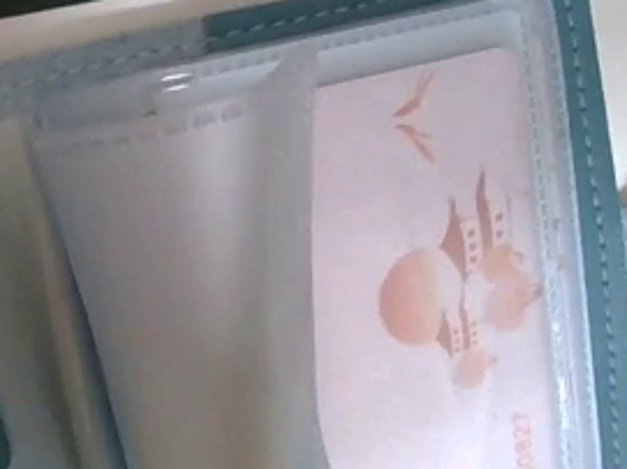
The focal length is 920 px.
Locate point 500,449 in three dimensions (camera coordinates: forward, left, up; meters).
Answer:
(0.146, -0.028, -0.033)

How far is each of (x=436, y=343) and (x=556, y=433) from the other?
0.030 metres

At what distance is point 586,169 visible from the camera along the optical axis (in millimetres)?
144

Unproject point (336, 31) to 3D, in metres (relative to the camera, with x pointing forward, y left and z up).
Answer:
(0.119, -0.003, 0.026)

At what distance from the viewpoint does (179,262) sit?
0.102 meters

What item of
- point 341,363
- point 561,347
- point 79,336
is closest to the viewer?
point 79,336

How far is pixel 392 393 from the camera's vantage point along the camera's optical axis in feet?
0.438

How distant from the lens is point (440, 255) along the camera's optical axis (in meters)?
0.134

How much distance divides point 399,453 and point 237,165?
5.5 centimetres

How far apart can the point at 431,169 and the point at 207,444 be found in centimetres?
5.2

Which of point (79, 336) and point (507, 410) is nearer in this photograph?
point (79, 336)

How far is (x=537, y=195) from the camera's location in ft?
0.462

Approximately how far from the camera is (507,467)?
14.7 centimetres

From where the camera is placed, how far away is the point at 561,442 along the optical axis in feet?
0.497

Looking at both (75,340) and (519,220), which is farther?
(519,220)

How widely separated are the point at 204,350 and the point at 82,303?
0.015m

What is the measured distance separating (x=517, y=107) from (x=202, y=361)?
2.44 inches

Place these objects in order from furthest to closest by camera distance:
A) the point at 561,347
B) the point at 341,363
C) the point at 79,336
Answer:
1. the point at 561,347
2. the point at 341,363
3. the point at 79,336

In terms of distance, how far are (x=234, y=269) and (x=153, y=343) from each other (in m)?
0.013

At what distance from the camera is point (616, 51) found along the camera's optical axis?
145 millimetres

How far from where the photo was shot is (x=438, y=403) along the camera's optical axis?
13.8 centimetres

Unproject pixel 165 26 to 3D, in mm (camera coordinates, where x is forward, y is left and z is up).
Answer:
(111, 18, 26)
